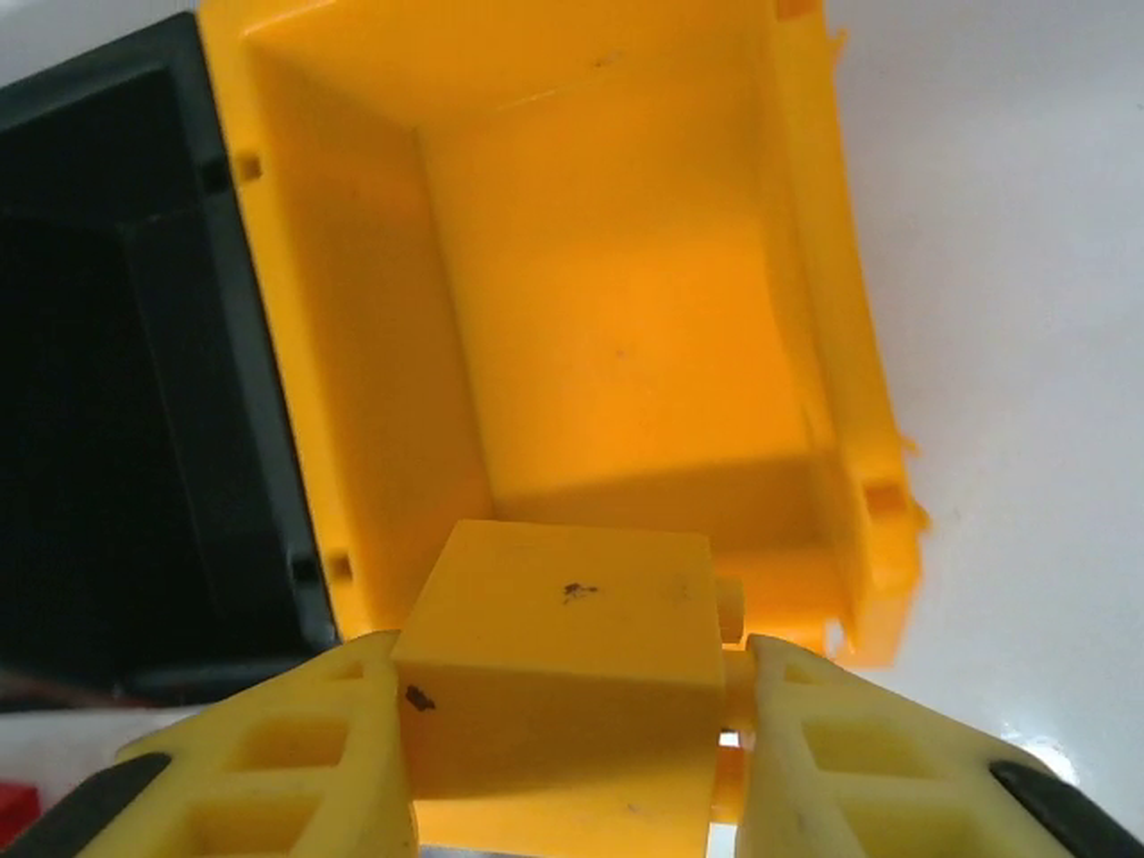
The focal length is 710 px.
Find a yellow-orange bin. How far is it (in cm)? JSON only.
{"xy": [549, 231], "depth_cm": 21.0}
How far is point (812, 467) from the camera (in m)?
0.198
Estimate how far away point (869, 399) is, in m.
0.126
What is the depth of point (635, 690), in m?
0.070
